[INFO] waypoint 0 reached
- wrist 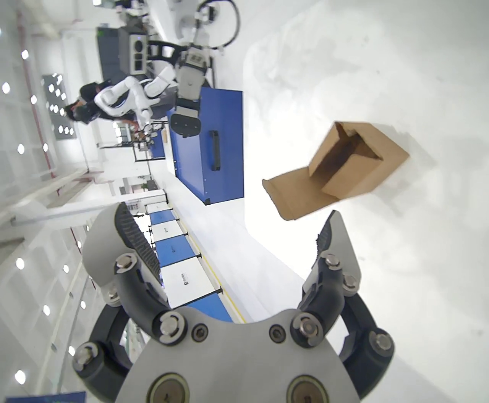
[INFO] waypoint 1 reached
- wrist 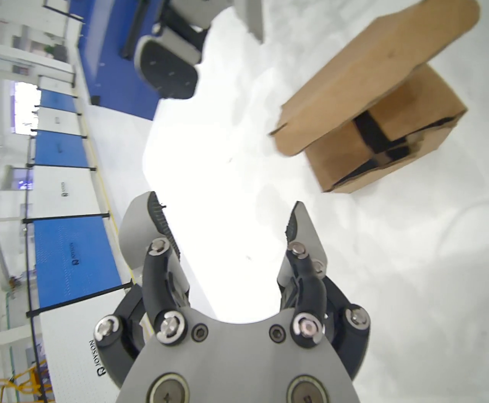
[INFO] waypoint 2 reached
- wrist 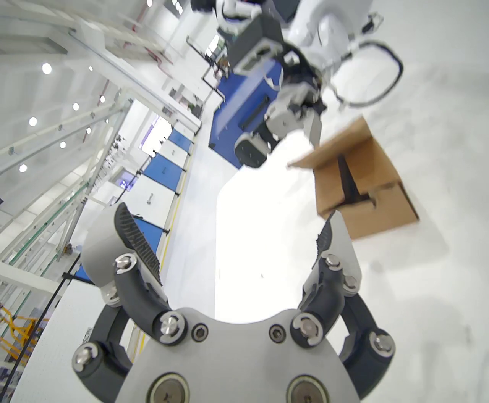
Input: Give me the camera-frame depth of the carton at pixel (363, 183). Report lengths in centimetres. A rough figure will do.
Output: 19 cm
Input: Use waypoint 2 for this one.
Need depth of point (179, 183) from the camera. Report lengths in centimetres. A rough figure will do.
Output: 512 cm
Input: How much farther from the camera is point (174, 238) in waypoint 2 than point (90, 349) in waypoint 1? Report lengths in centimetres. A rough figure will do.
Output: 142 cm
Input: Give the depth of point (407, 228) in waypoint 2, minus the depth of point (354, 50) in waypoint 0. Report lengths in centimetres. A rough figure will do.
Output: -7 cm
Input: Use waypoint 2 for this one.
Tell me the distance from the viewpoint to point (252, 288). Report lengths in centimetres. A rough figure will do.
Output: 35 cm
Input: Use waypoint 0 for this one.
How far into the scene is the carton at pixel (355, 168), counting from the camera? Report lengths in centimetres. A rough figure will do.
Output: 22 cm
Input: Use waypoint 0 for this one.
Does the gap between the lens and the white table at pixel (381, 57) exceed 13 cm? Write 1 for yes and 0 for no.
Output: 1
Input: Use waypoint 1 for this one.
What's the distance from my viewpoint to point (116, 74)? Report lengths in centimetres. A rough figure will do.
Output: 42 cm
